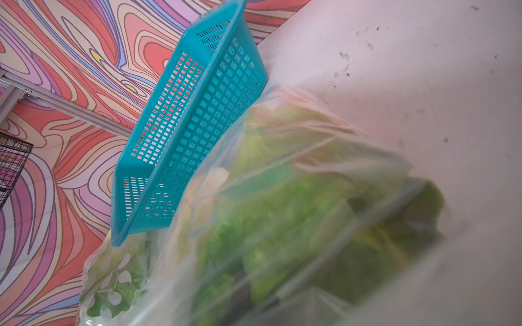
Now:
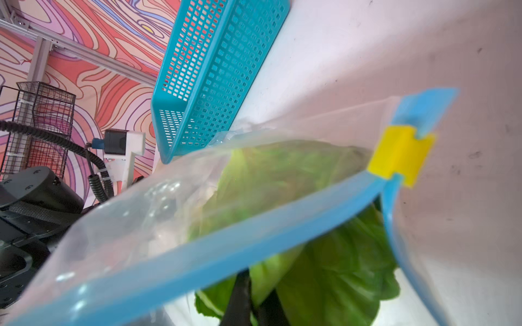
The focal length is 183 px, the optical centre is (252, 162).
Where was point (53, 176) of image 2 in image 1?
moved
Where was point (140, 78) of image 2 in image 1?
[117, 131]
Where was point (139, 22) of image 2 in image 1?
[123, 82]
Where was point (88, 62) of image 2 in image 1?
[62, 112]
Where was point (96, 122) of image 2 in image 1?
[54, 173]
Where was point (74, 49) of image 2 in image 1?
[49, 99]
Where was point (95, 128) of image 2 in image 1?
[51, 180]
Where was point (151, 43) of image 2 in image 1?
[133, 100]
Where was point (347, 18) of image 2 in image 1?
[315, 99]
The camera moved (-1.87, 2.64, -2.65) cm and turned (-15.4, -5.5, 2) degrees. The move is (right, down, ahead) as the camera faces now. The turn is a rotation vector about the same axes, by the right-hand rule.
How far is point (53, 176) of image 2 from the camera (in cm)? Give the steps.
Match in image 1: it moved, so can't triangulate
Depth by eye ≈ 22.3 cm
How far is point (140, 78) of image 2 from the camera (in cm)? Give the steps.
Match in image 1: (117, 131)
Lens distortion: small, but non-square pixels can throw off triangulation
Depth by eye ≈ 78.1 cm
